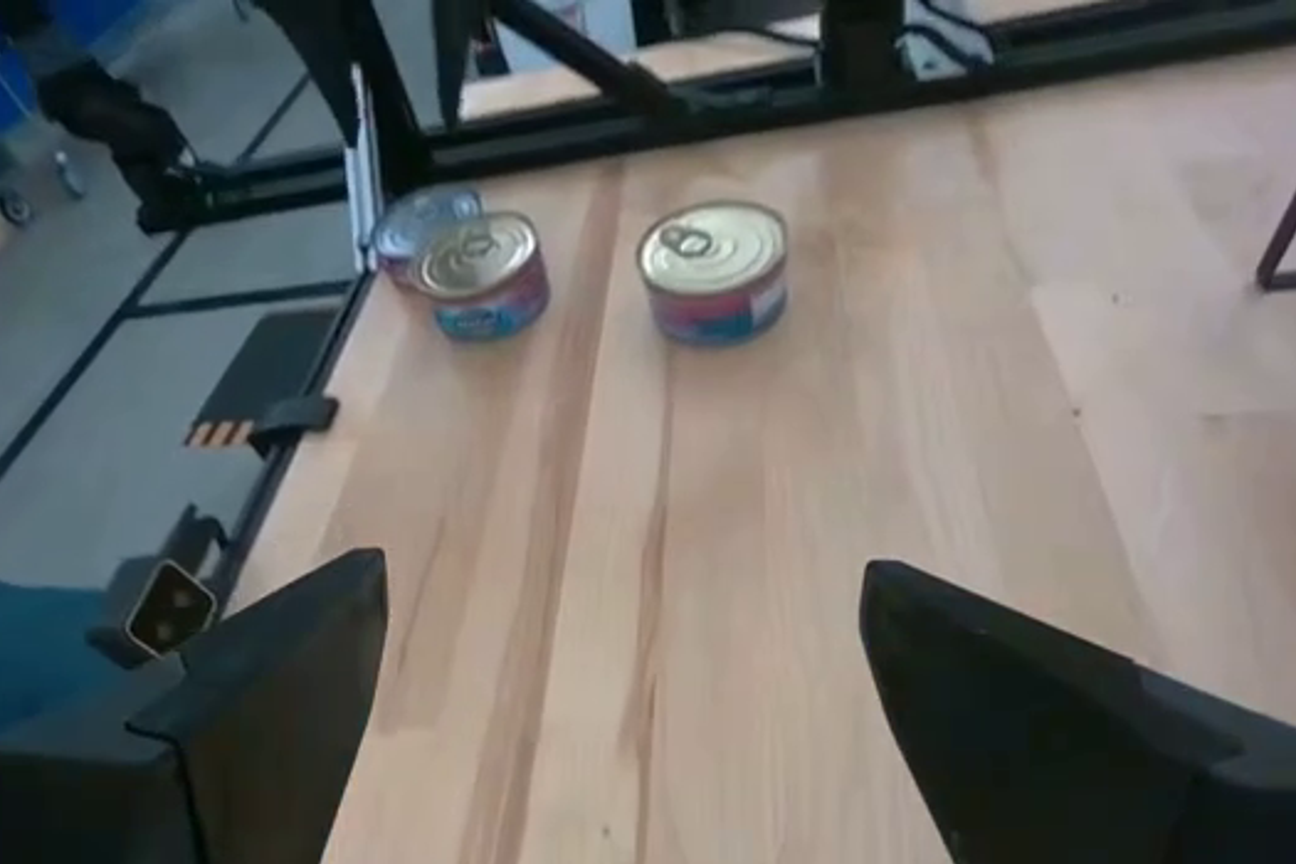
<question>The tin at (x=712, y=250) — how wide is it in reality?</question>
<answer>~7.6 centimeters</answer>
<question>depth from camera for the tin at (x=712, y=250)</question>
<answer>~44.7 centimeters</answer>
